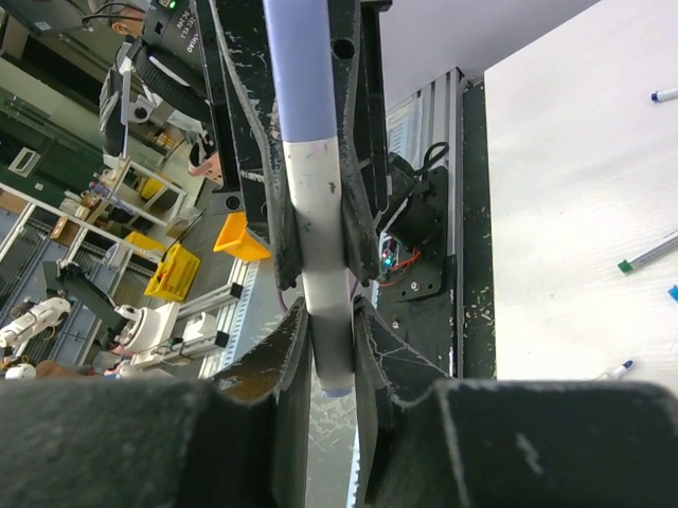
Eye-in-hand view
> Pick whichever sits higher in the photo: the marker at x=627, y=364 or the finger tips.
The finger tips are higher in the photo.
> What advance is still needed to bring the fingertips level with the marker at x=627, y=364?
Looks like 5.2 cm.
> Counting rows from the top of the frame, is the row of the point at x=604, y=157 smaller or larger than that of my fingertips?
The row number is smaller for the point at x=604, y=157.
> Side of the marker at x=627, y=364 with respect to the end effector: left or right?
Pretty sure it's right.
